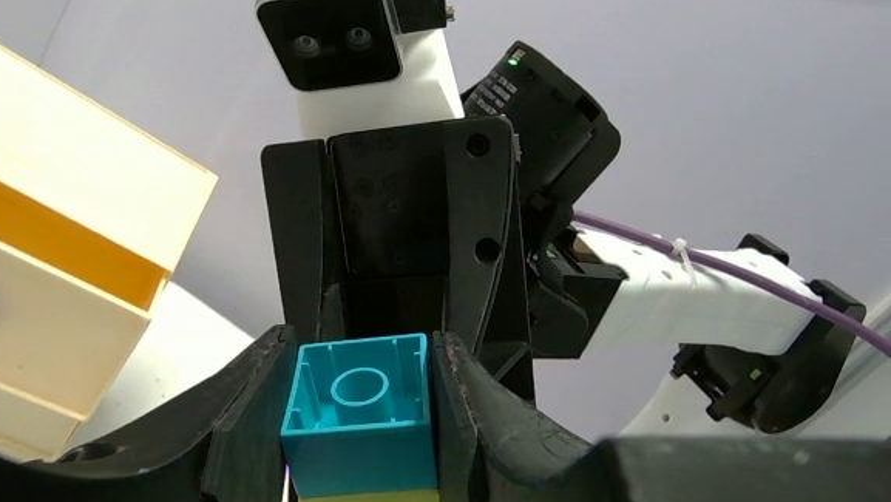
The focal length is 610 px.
1. gripper aperture needed for the blue-topped brick near (357, 422) (mm)? A rough figure will do. Number only.
30
2. From the camera, how far is the blue-topped brick near (357, 422) (mm)? A rough figure will do. Number only.
127
